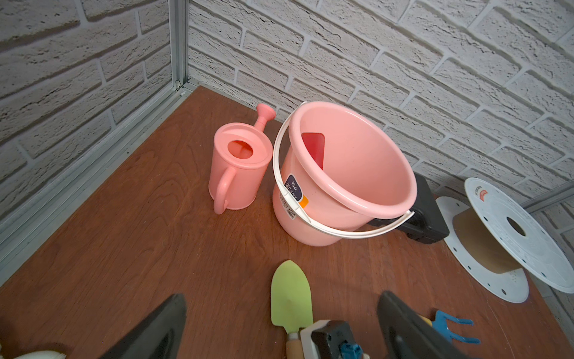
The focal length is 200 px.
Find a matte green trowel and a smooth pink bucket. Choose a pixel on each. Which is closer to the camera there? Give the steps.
Matte green trowel: at (291, 309), depth ≈ 31.6 cm
Smooth pink bucket: at (363, 186), depth ≈ 40.4 cm
Comparison: 31.6 < 40.4
Answer: matte green trowel
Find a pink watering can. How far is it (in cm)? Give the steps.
Location: (242, 145)
Opposite edges: (213, 155), (269, 162)
Size in pixels = sqrt((269 - 213)^2 + (162 - 155)^2) = 56 px
True size ≈ 8.6 cm
Depth = focal length * true size / size in pixels = 200 * 8.6 / 56 = 30.7 cm
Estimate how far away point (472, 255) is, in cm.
54.1
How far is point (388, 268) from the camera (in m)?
0.426
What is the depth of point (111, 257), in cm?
27.4
